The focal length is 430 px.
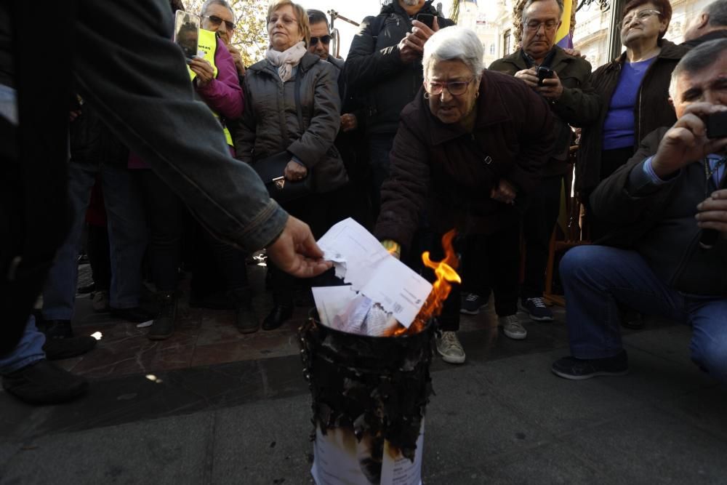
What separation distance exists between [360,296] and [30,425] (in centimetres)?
162

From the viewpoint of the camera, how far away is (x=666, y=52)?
9.37ft

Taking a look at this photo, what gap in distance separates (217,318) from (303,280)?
0.88m

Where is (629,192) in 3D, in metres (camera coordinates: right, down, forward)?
(1.28, -0.24, 2.04)

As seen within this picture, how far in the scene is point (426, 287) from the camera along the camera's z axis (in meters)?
1.27

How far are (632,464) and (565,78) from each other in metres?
2.62

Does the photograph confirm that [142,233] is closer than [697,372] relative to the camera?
No

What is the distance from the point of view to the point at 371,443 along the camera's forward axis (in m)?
1.28

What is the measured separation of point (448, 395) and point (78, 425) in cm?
168

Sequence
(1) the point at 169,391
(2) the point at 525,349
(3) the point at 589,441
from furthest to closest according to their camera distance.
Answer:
1. (2) the point at 525,349
2. (1) the point at 169,391
3. (3) the point at 589,441

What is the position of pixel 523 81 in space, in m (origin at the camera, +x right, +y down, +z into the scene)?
(1.03, -1.04, 2.74)

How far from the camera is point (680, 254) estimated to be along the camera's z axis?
2008 millimetres

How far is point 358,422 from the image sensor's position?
49.5 inches

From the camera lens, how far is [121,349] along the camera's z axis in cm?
269

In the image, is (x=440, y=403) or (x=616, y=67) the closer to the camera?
(x=440, y=403)

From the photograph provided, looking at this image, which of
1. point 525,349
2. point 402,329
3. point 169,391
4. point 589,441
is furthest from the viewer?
point 525,349

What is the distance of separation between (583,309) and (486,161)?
38.6 inches

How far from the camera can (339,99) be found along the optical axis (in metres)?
3.17

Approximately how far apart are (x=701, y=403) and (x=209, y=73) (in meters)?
3.32

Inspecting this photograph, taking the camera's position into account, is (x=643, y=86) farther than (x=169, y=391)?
Yes

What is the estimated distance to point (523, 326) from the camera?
3047 mm

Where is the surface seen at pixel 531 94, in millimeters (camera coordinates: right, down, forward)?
(1011, -891, 2559)

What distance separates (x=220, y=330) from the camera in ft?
9.95
